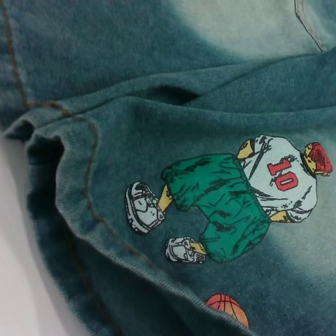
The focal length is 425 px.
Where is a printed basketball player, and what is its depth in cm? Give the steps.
Pixel: (247, 193)
Edge pixels: (210, 154), (256, 244)
Size in the image = sqrt((256 - 210)**2 + (244 - 154)**2) = 101 px
Real size ~ 5.7 cm
Depth = focal length * real size / size in the image = 425 * 5.7 / 101 = 24.0 cm
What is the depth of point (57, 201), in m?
0.175
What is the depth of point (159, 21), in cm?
26.5
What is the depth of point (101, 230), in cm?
18.4
